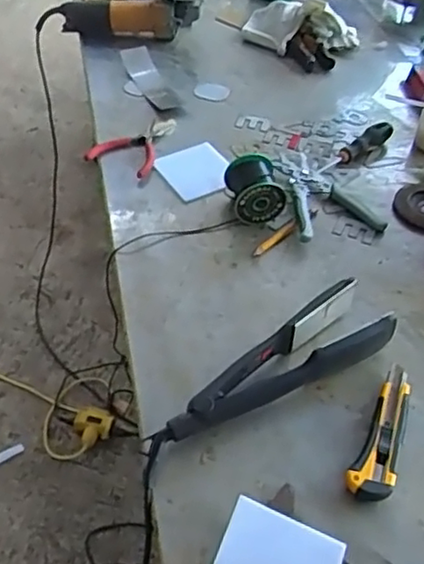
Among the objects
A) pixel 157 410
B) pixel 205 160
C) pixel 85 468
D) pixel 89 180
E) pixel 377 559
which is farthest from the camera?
pixel 89 180

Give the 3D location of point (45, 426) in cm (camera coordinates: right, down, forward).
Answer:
(-38.2, 33.0, 149.3)

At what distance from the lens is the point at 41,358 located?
1.638m

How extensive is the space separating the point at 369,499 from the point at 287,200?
0.425 metres

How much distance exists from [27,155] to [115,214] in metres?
1.379

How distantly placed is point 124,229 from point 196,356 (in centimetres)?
23.1

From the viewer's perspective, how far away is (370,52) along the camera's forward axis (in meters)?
1.301

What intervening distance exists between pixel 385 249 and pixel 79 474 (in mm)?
905

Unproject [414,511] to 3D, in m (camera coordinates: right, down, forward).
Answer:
(0.190, 0.215, 0.626)

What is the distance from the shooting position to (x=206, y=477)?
2.080ft

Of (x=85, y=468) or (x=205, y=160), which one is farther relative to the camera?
(x=85, y=468)

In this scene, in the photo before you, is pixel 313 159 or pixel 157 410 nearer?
pixel 157 410

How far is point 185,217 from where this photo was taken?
0.891 meters

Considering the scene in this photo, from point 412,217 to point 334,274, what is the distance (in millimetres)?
170

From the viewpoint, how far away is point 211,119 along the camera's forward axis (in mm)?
1080

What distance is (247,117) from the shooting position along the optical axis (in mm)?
1067

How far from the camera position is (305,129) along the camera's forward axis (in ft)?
3.454

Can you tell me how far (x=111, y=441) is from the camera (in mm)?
1478

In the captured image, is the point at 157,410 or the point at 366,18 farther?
the point at 366,18

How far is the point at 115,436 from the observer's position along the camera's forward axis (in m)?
1.486

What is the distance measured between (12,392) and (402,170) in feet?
3.449

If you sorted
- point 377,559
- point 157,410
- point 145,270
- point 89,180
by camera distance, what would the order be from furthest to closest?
point 89,180 > point 145,270 > point 157,410 > point 377,559

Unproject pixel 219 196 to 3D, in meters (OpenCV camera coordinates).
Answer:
(0.011, -0.124, 0.920)
